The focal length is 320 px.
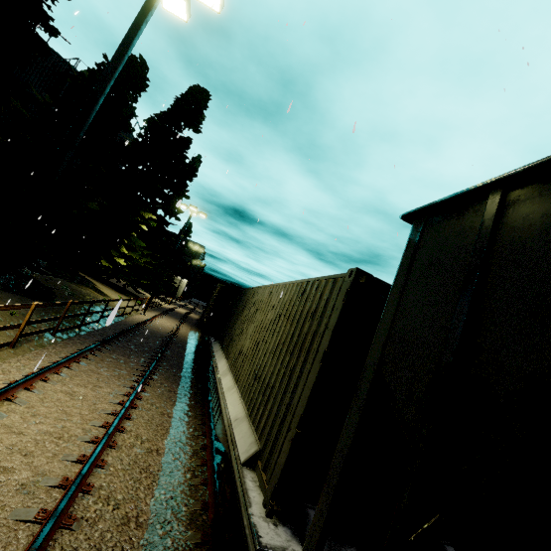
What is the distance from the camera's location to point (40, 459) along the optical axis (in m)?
5.11

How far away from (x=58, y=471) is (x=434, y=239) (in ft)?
20.0

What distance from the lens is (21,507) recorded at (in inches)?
162

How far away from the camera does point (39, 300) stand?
552 inches

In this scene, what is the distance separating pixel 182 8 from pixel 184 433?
35.0 ft

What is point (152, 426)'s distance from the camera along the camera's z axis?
7668 millimetres

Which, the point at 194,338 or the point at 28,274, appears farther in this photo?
the point at 194,338

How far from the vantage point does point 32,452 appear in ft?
17.0

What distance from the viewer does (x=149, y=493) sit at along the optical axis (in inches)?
212

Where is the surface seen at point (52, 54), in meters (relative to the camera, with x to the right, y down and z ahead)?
(-12.74, -12.66, 18.72)

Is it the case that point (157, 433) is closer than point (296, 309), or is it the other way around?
point (296, 309)

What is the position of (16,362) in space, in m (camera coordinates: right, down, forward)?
(-6.50, 2.21, 8.41)

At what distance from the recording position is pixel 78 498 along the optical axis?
15.0 feet

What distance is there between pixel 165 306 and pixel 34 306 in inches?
1484

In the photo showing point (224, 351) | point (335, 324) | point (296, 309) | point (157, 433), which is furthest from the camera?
point (224, 351)

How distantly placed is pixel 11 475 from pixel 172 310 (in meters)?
39.0

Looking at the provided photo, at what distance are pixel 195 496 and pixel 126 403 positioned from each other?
3105 mm

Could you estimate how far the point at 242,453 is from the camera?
165 inches

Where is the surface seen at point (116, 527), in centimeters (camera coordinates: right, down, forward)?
(-210, 336, 440)

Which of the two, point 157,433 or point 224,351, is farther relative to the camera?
point 224,351

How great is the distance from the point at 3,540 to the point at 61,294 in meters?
15.9

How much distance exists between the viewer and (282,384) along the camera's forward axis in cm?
442

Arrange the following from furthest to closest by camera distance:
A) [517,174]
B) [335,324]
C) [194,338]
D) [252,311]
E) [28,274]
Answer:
[194,338] → [28,274] → [252,311] → [335,324] → [517,174]
